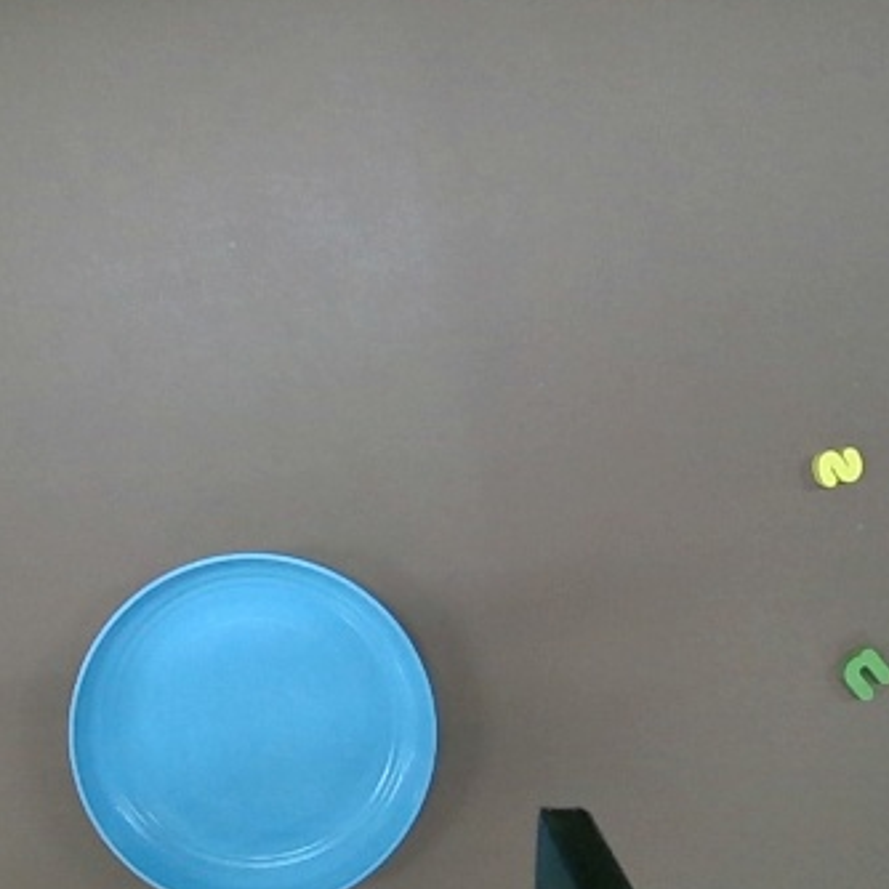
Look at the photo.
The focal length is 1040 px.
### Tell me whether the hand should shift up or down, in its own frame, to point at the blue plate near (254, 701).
down

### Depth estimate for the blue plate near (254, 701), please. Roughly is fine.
roughly 571 mm

